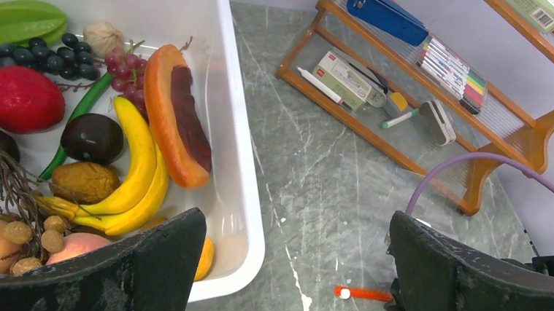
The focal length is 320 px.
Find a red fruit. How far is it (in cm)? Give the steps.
Pixel: (31, 95)
Endpoints: (32, 69), (32, 132)
Apparent size = 132 - 69 = 63 px
Actual size ≈ 7.0 cm
Depth = focal length * actual size / apparent size = 320 * 7.0 / 63 = 35.6 cm
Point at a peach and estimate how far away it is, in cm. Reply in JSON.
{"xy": [82, 243], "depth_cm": 31.1}
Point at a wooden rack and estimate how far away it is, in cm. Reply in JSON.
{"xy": [521, 143], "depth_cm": 59.9}
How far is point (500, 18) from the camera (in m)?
0.767
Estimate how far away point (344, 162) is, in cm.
58.8
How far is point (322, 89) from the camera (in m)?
0.600
